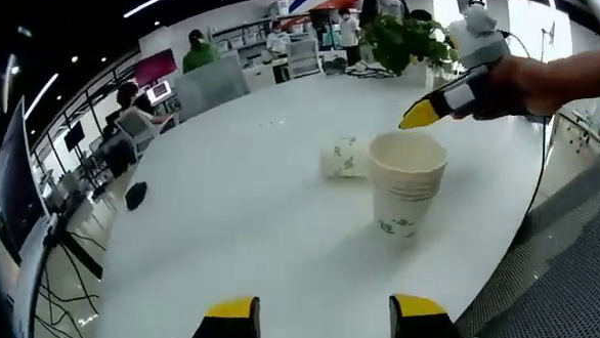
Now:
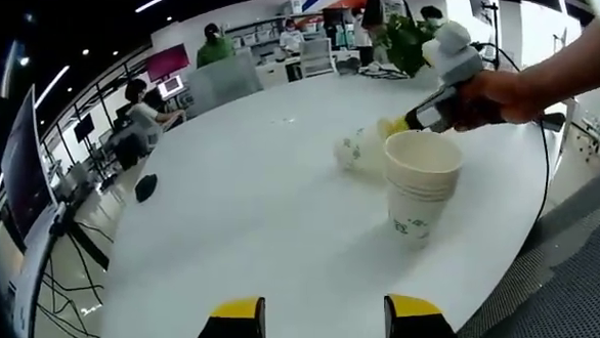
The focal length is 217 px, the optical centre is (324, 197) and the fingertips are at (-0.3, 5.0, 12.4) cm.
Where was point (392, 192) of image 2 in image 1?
[377, 194]
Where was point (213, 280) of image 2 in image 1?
[205, 282]
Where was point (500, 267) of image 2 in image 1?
[491, 262]
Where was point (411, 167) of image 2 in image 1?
[394, 168]
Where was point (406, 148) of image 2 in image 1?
[389, 149]
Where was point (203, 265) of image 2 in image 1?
[195, 269]
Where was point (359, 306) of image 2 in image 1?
[350, 307]
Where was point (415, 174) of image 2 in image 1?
[398, 175]
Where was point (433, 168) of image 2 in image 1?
[416, 168]
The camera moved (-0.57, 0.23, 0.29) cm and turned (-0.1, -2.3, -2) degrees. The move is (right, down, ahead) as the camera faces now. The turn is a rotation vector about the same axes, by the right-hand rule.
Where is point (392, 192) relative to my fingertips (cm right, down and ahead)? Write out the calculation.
In image 1: (377, 194)
Lens distortion: small
Corrected for the turn = (377, 194) rotated by (0.1, 2.3, 2) degrees = (386, 196)
Disparity in x = 386 - 392 = -6 px, too small to triangulate
Estimated depth: about 19.4 cm
Right of the camera: about 6.3 cm
Down from the camera: about -0.5 cm
From the fingertips = (right, down, depth) - fingertips = (6.3, -0.5, 19.4) - (-0.3, 5.0, 12.4) = (6.6, -5.5, 7.0) cm
Would the fingertips close on that exact spot? no
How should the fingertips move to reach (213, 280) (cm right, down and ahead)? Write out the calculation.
In image 1: (205, 282)
Lens distortion: too large to triangulate
Estimated depth: about 22.9 cm
Right of the camera: about -13.7 cm
Down from the camera: about 10.1 cm
From the fingertips = (right, down, depth) - fingertips = (-13.7, 10.1, 22.9) - (-0.3, 5.0, 12.4) = (-13.4, 5.1, 10.5) cm
Would the fingertips close on that exact spot? no
